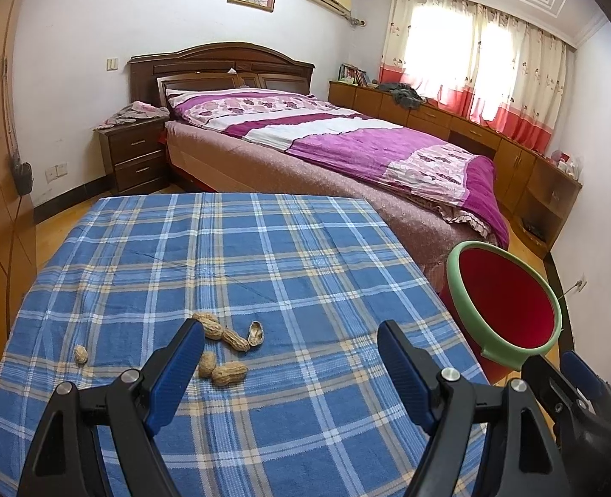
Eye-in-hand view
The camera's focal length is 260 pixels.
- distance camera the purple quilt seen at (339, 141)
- 42.1 inches.
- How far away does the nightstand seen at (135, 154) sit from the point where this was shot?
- 52.5 inches.
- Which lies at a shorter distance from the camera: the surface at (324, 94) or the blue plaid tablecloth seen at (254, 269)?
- The blue plaid tablecloth seen at (254, 269).
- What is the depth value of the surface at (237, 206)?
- 17.5 inches.
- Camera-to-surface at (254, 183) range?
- 43.3 inches.
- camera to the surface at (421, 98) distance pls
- 104.7 inches.
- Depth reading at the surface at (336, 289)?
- 12.6 inches.
